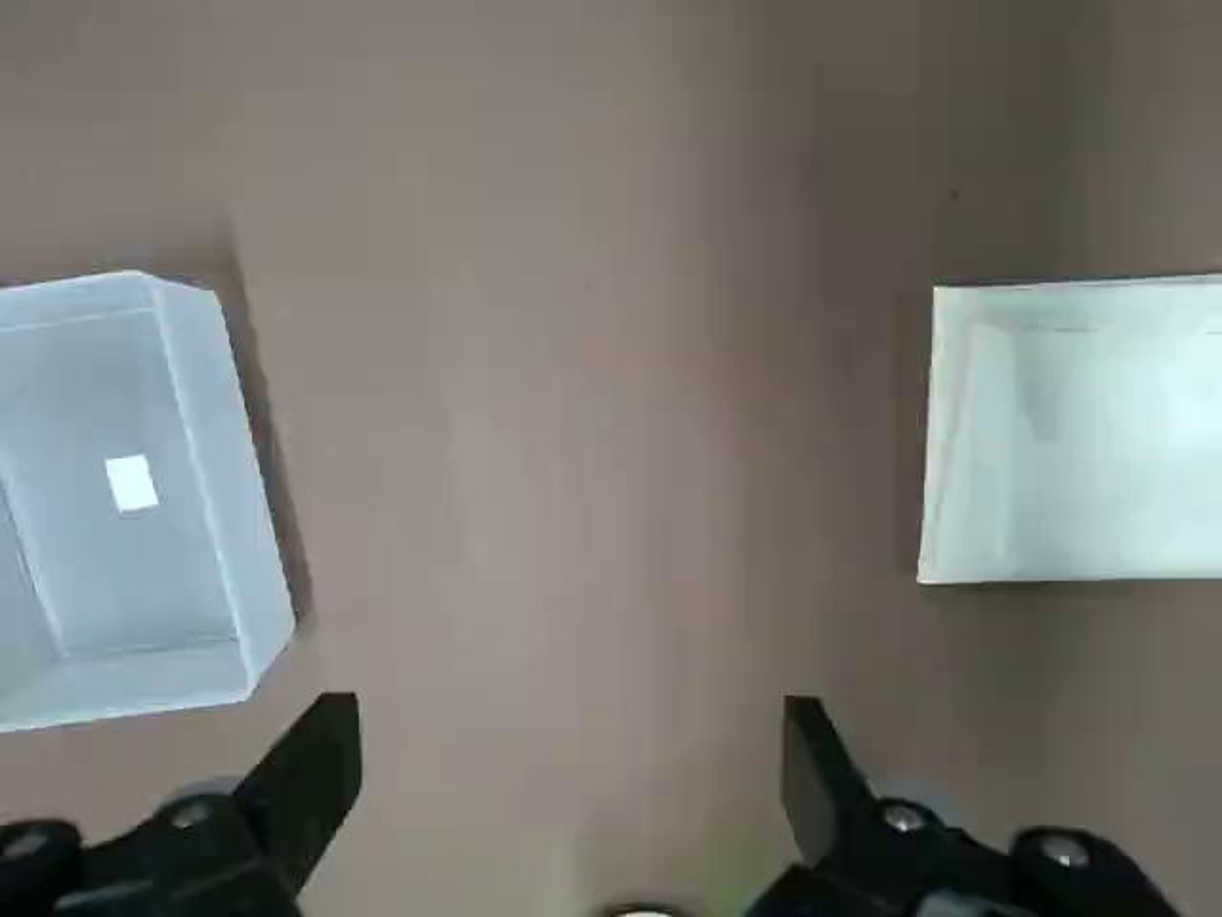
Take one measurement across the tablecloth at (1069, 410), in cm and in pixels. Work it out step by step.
True size ≈ 25.2 cm
Endpoints: (1069, 281), (1069, 579)
Size in the image = 579 - 281 = 298 px
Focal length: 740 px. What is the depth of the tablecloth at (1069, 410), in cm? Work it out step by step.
Distance = focal length × true size / size in the image = 740 × 25.2 / 298 = 62.6 cm
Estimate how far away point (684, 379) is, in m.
0.610
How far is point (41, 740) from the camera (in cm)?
67.8
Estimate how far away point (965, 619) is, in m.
0.649
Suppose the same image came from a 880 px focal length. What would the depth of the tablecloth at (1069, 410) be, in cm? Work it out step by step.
Distance = focal length × true size / size in the image = 880 × 25.2 / 298 = 74.4 cm
